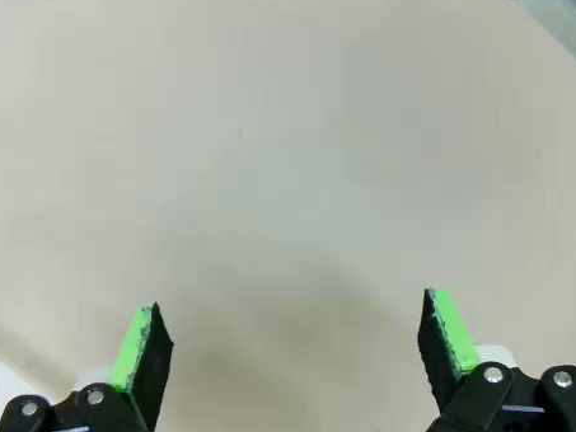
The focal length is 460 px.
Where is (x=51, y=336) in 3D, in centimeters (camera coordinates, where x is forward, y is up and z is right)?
(22.8, -6.8, -13.1)

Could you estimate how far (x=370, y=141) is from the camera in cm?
26.5

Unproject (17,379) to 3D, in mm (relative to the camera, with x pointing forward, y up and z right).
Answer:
(223, -96, -155)

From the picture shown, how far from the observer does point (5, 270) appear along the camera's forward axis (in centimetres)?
22.6

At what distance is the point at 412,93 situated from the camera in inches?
10.70

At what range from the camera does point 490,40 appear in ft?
0.935

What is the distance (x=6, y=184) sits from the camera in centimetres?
22.9

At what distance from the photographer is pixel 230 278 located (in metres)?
0.247

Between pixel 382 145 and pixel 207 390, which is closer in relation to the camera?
pixel 207 390

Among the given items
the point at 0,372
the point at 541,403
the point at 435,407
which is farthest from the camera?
the point at 435,407

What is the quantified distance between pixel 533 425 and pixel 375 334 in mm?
163

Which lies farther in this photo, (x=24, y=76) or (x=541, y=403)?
(x=24, y=76)

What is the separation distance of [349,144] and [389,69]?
5.7 cm

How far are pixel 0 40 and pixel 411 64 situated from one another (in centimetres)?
26.0

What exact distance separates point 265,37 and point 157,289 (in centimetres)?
15.7

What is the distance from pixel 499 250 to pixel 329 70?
15.5cm

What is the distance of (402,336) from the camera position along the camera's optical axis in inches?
10.24

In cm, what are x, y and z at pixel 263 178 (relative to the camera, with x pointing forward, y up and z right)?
(25.3, 2.1, -1.3)

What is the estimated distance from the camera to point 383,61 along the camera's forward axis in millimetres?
270

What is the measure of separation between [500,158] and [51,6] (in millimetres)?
302

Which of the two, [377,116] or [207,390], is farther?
[377,116]

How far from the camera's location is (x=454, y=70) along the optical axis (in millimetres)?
278

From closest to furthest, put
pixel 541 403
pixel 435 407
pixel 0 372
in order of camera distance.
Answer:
pixel 541 403 → pixel 0 372 → pixel 435 407
